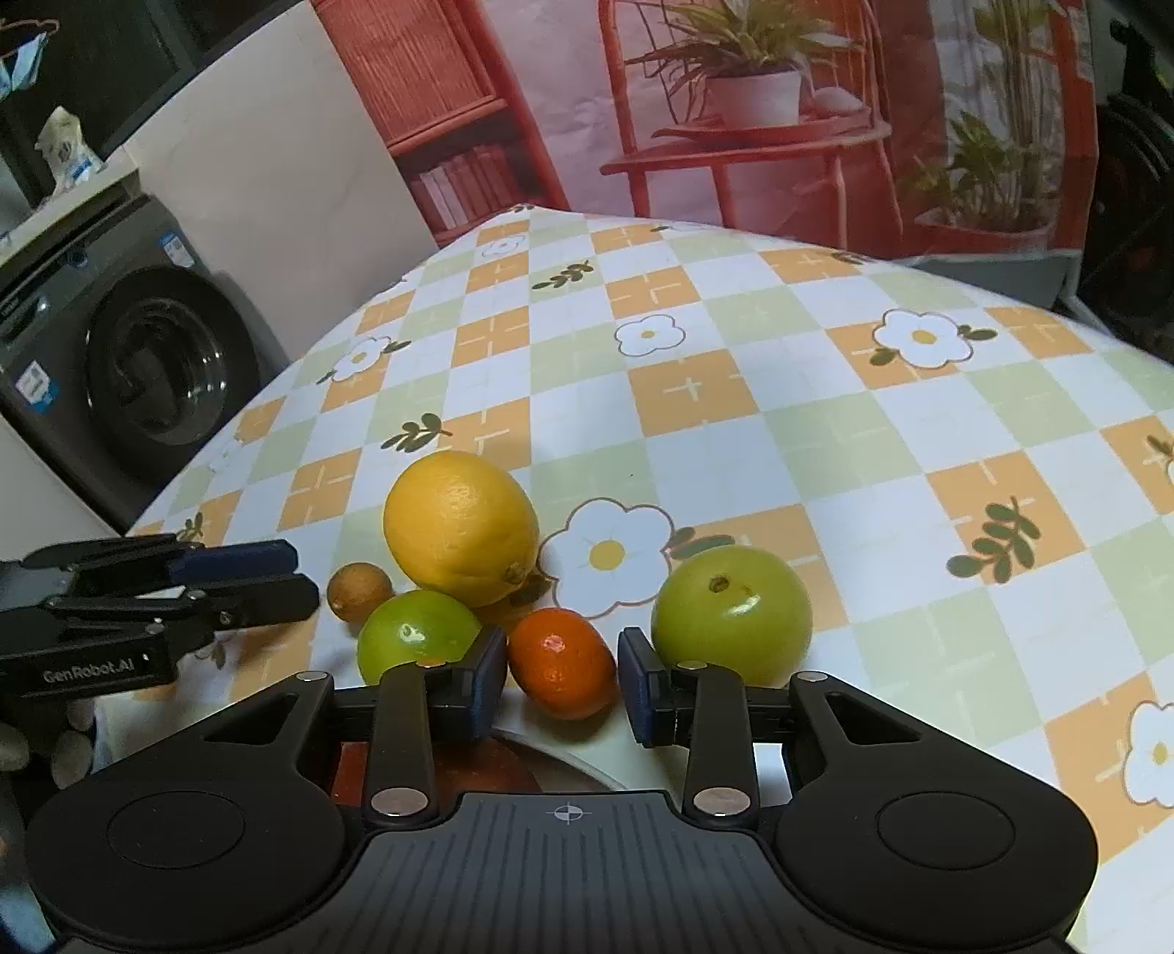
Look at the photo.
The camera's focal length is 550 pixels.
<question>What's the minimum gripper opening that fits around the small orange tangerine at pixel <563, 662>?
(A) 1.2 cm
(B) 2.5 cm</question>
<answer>B</answer>
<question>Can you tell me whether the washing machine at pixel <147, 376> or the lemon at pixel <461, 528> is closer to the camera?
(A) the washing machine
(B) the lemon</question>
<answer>B</answer>
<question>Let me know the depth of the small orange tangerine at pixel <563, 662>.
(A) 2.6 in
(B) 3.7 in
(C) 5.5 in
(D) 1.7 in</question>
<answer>C</answer>
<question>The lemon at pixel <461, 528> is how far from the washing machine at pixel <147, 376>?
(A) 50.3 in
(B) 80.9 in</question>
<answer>A</answer>
